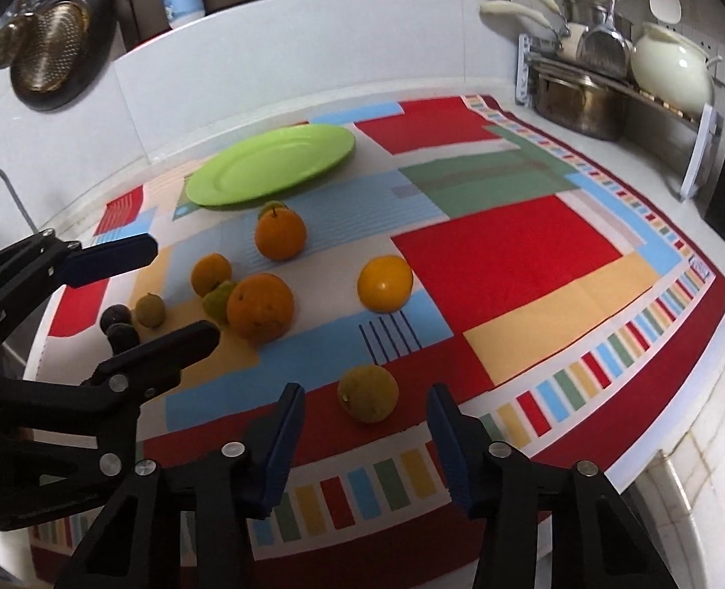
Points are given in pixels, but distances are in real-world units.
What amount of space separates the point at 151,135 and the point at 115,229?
0.166 metres

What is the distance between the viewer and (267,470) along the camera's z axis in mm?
69

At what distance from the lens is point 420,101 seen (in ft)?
1.530

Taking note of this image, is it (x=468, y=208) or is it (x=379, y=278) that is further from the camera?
(x=468, y=208)

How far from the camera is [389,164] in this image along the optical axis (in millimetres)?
329

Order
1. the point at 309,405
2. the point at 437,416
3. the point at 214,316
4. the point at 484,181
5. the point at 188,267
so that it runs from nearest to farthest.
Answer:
the point at 437,416, the point at 309,405, the point at 214,316, the point at 188,267, the point at 484,181

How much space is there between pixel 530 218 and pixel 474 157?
130 mm

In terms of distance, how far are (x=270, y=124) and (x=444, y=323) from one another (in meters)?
0.431

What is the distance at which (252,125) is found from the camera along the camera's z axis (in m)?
0.421

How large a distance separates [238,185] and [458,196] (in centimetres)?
25.1

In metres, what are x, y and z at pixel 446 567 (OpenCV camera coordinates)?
(0.036, 0.118, 0.093)

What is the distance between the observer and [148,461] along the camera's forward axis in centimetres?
6.2

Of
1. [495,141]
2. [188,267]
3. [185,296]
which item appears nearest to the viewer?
[185,296]

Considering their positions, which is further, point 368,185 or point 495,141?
point 495,141

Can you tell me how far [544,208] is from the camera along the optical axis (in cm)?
25.1

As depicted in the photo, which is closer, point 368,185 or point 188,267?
point 188,267

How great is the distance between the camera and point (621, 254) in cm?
20.2

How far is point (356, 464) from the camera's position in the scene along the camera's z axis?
0.132m

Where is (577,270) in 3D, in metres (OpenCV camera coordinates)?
(0.163, -0.020, 0.196)

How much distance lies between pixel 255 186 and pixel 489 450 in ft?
1.124

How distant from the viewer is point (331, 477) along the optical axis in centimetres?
12.9

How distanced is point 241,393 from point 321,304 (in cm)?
7.6

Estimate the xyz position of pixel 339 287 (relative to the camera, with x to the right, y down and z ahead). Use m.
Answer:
(-0.016, -0.005, 0.210)
